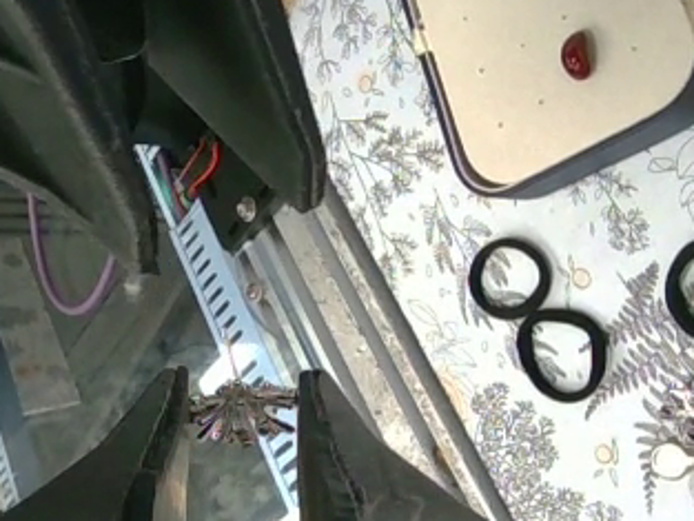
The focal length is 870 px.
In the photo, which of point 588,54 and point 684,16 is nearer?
point 684,16

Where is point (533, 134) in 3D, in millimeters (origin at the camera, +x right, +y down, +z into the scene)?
(73, -50, 357)

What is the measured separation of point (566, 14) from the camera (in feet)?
1.138

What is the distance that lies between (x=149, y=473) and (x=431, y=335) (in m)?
0.347

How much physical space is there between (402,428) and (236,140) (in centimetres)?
30.6

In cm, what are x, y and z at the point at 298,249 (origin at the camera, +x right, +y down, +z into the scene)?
(-2.9, -0.6, 50.2)

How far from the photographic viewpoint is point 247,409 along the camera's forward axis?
0.142 m

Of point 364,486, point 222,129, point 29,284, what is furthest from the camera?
point 29,284

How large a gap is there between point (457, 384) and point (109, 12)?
29.0cm

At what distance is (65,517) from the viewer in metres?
0.079

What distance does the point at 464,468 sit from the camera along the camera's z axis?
0.420 m

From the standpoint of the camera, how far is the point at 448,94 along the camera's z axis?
386mm

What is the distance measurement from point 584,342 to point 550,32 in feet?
0.422

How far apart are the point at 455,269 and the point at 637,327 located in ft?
0.303

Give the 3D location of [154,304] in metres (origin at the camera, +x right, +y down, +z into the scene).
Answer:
(-0.137, 0.031, 0.606)

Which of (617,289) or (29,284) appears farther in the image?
(29,284)

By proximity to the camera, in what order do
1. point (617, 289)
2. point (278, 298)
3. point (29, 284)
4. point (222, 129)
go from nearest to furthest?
point (222, 129)
point (617, 289)
point (278, 298)
point (29, 284)

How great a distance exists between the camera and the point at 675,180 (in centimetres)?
35.3

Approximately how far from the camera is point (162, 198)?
1.959 ft

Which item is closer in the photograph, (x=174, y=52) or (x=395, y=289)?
(x=174, y=52)

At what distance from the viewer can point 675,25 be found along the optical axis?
31.7 cm

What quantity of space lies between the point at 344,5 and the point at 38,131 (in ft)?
1.142

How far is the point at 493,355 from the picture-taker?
409 mm
